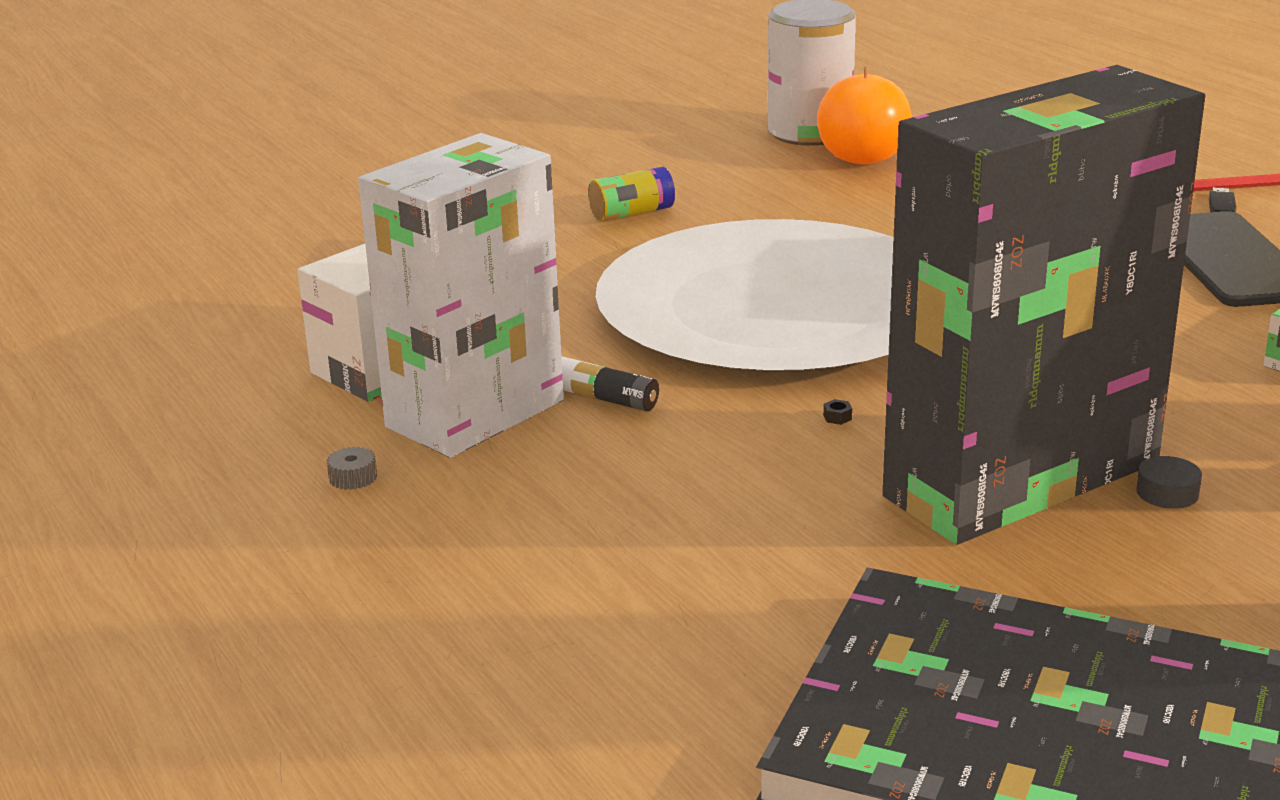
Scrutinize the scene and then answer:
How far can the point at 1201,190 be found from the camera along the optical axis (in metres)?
1.413

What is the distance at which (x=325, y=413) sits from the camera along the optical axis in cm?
112.3

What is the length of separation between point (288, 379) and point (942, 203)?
477 mm

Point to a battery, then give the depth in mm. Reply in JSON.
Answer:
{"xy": [631, 194], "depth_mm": 1380}

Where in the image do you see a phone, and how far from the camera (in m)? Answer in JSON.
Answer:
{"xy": [1233, 259], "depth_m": 1.275}

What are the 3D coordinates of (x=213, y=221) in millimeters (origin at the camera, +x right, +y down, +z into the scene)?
(-340, -142, 1415)

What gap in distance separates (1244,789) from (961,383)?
10.17 inches

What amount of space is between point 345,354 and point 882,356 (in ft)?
1.150

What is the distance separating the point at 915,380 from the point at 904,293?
4.9cm

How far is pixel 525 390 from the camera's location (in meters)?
1.099

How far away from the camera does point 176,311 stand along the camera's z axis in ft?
4.152

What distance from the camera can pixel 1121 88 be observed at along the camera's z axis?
3.098ft

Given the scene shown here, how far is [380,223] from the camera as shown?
102.8cm

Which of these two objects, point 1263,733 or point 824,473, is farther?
point 824,473

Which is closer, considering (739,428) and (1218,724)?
(1218,724)

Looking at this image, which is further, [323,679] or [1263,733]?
[323,679]

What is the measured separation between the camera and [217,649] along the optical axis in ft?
2.960

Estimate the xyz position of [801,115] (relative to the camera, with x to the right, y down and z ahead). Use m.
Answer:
(0.138, -0.243, 1.516)

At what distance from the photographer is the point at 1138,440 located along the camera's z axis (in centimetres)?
102.1
